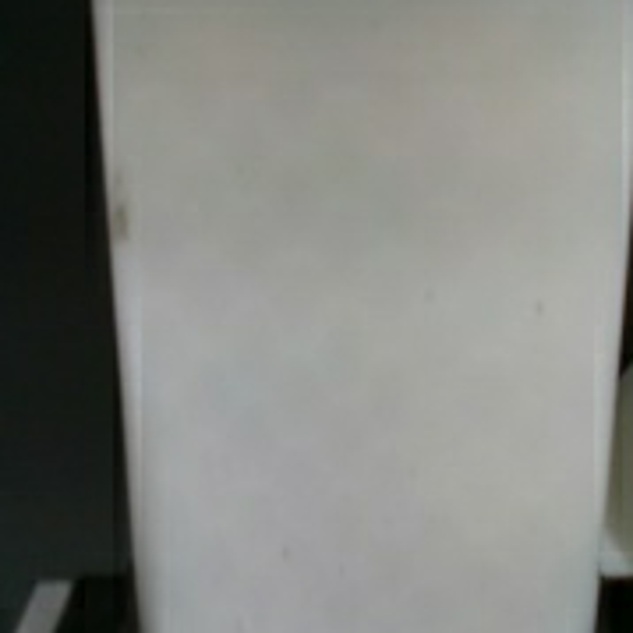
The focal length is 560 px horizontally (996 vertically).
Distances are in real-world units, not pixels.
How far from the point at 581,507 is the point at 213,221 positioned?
0.049 meters

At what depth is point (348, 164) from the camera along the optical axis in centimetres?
6.5

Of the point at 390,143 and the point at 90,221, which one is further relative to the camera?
the point at 90,221

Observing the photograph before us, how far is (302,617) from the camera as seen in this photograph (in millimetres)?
74

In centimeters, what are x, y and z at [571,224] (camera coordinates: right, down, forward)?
(2.9, -0.6, 6.4)

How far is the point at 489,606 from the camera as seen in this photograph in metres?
0.072

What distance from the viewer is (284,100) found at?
6.4 centimetres

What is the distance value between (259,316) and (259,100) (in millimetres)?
14

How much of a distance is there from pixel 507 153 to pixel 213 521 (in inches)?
1.74

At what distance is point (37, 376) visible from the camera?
0.213 metres

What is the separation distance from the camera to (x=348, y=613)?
7.3 cm

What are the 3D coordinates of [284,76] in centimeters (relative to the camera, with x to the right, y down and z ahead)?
(-0.4, -1.5, 6.4)

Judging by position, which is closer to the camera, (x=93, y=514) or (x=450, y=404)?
(x=450, y=404)

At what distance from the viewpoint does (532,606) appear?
0.234 ft

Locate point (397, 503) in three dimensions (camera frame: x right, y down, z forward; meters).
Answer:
(0.010, 0.013, 0.070)

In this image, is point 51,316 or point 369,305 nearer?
point 369,305

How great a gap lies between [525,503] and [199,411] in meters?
0.041

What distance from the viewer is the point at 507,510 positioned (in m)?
0.070

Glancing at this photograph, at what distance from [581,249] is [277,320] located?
36mm

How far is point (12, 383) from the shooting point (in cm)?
21.4

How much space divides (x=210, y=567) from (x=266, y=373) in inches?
0.68
